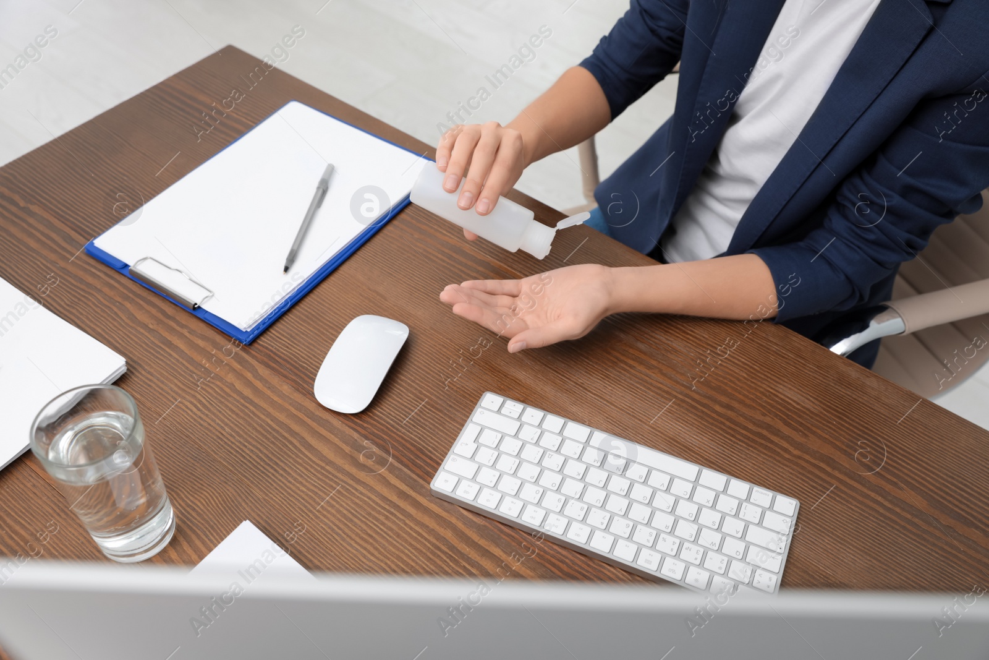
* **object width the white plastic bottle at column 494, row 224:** 1.5 in.
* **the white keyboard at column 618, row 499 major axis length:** 10.1 in.
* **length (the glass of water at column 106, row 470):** 4.8 in.
